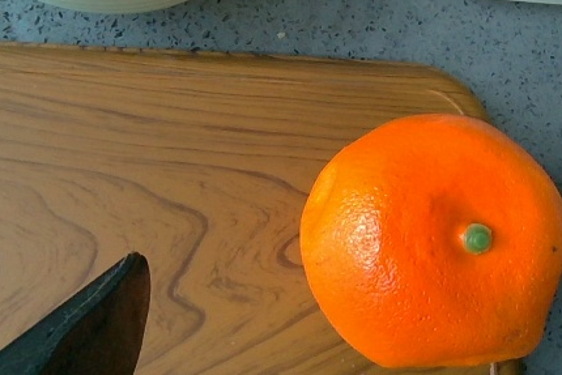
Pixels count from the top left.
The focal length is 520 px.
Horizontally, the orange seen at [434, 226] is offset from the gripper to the right.
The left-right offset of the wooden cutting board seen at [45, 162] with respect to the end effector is 9.7 centimeters left.
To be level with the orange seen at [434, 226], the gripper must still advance 2.6 centimeters.
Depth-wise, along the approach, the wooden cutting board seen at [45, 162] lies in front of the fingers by 7.4 centimeters.
